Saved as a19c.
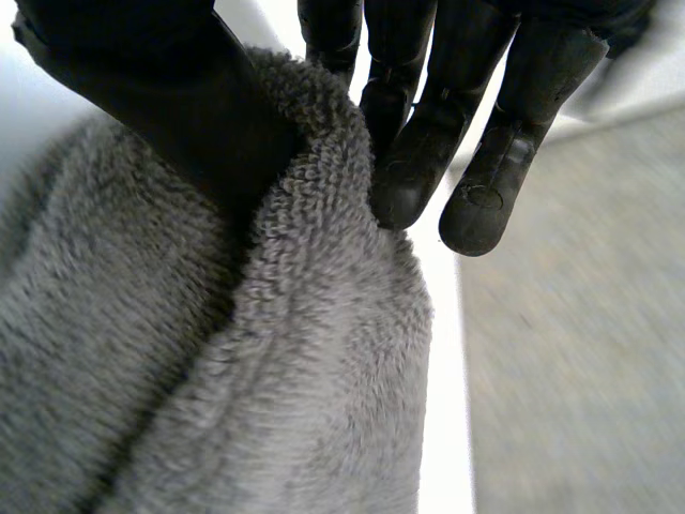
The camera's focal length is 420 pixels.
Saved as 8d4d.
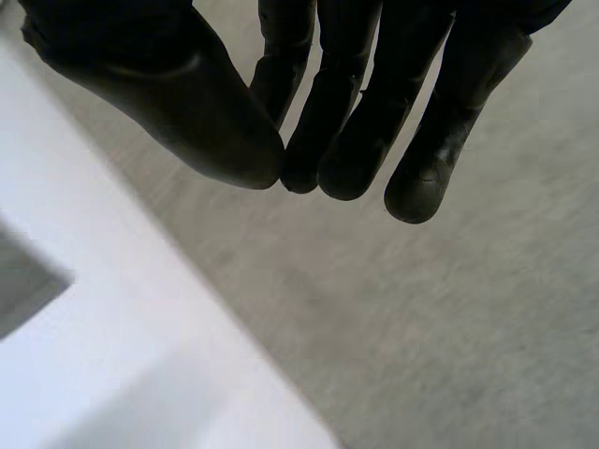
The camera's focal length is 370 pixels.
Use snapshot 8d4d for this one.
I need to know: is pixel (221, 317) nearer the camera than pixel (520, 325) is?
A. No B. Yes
A. No
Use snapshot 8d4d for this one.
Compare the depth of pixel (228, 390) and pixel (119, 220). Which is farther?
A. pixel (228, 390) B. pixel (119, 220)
B. pixel (119, 220)
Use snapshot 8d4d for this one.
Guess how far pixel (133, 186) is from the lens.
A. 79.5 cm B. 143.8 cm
A. 79.5 cm
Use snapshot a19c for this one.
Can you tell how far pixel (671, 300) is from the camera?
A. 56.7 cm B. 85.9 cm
A. 56.7 cm
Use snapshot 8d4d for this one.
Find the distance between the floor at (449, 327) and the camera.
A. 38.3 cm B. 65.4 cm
B. 65.4 cm
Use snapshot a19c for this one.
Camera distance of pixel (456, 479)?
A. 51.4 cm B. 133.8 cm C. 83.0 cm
A. 51.4 cm
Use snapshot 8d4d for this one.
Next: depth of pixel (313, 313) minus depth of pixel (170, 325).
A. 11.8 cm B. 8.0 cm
A. 11.8 cm
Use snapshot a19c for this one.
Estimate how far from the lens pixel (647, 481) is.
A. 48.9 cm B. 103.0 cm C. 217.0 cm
A. 48.9 cm
